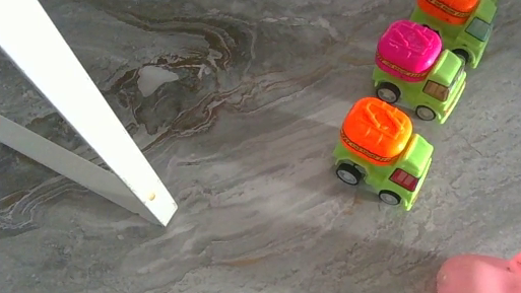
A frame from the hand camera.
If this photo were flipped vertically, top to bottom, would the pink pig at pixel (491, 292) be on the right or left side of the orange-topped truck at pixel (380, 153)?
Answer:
right
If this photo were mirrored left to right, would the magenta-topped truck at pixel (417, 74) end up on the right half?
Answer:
no
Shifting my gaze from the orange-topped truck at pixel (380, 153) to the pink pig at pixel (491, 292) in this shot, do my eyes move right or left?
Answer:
right
